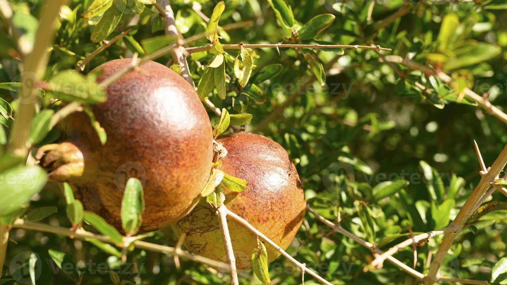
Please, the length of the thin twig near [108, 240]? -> 107 mm
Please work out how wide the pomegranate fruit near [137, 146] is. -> 88 mm
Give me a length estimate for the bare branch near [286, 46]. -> 126 mm
